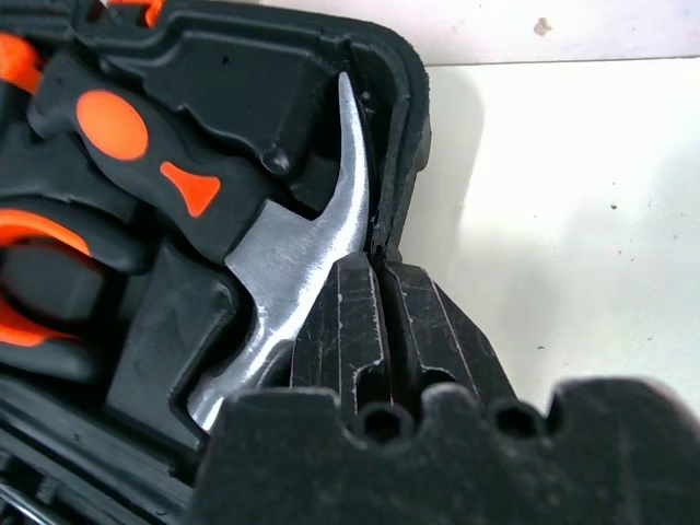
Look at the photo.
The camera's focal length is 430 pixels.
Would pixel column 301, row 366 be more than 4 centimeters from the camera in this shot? Yep
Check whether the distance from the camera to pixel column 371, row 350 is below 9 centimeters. Yep
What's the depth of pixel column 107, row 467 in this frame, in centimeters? Approximately 12.4 centimeters
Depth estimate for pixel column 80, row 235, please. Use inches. Approximately 5.5 inches
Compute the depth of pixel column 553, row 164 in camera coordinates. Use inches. Approximately 5.1 inches
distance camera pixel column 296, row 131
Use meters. Approximately 0.130 meters
